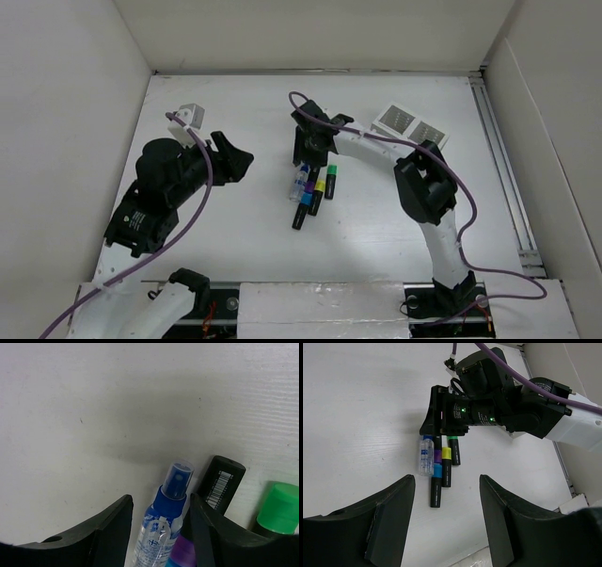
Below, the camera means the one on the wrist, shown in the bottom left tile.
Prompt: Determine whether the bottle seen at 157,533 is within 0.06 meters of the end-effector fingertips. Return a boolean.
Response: true

